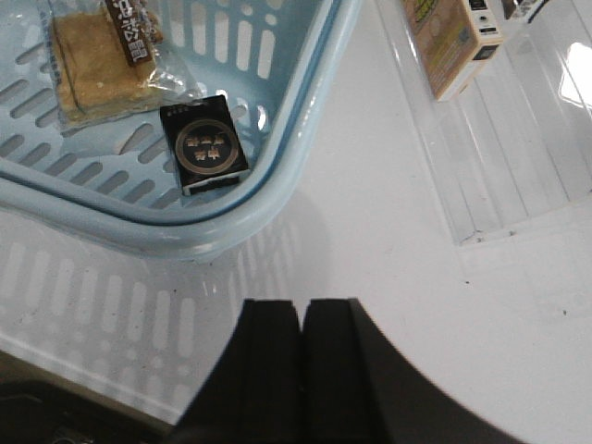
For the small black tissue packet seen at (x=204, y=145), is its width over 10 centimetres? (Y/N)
N

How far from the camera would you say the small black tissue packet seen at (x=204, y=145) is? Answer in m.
Around 0.366 metres

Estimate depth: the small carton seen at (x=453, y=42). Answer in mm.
Around 402 millimetres

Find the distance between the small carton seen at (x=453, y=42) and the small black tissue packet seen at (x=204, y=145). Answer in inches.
Around 9.2 inches

